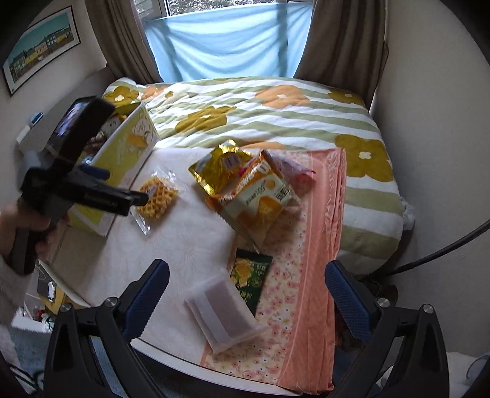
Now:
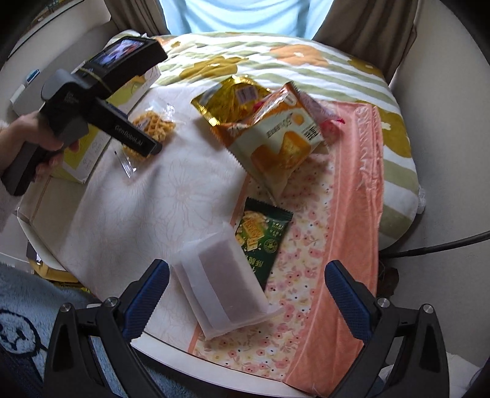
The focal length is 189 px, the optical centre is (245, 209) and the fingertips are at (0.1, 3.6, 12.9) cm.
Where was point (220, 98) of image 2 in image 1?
[211, 168]
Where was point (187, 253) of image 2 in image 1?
[196, 290]
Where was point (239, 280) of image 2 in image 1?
[234, 307]
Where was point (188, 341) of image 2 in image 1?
[200, 356]
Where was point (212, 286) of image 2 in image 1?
[215, 312]
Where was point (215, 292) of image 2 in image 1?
[218, 317]
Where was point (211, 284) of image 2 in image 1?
[214, 311]
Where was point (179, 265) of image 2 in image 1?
[191, 300]
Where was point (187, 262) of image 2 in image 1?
[197, 297]
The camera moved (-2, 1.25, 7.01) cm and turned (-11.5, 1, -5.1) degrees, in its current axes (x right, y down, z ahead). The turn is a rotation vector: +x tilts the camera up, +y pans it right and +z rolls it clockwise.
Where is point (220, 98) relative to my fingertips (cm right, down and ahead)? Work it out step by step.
Same point in image 1: (211, 168)
Lens distortion: too large to triangulate
Depth ≈ 22.6 cm
Right of the camera ≈ -3.4 cm
Down from the camera ≈ -15.3 cm
Offset = (right, down, depth) - fingertips = (-3.4, -15.3, 22.6) - (0.1, 3.6, 12.9) = (-3.5, -18.9, 9.7) cm
Between the fingers? no
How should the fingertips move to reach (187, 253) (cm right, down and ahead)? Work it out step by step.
Same point in image 1: (196, 290)
Lens distortion: small
Corrected for the turn = (196, 290) rotated by (11.5, -1, 5.1) degrees = (190, 244)
Parallax in y = 244 - 253 = -9 px, too small to triangulate
Depth ≈ 16.3 cm
Right of the camera ≈ -5.3 cm
Down from the camera ≈ 3.9 cm
Offset = (right, down, depth) - fingertips = (-5.3, 3.9, 16.3) - (0.1, 3.6, 12.9) = (-5.4, 0.3, 3.4) cm
Between the fingers? no
